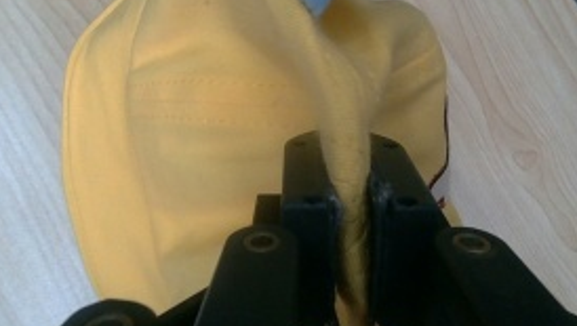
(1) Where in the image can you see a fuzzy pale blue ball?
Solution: Fuzzy pale blue ball not found
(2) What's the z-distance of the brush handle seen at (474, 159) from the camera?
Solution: Brush handle not found
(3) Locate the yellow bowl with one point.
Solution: Can't see any yellow bowl
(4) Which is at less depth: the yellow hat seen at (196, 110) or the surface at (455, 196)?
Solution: The yellow hat seen at (196, 110)
